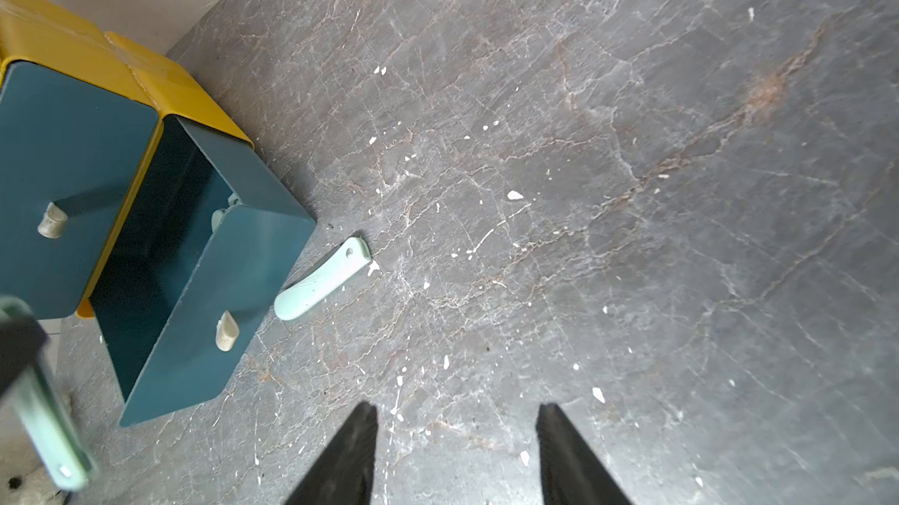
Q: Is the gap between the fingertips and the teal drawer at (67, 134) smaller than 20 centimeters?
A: nope
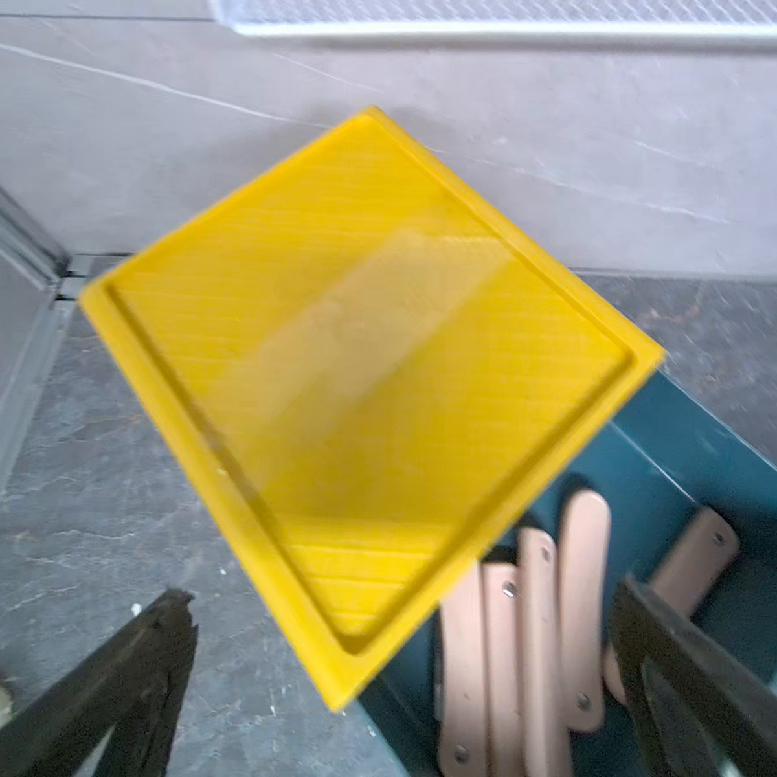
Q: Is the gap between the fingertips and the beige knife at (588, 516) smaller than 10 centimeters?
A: nope
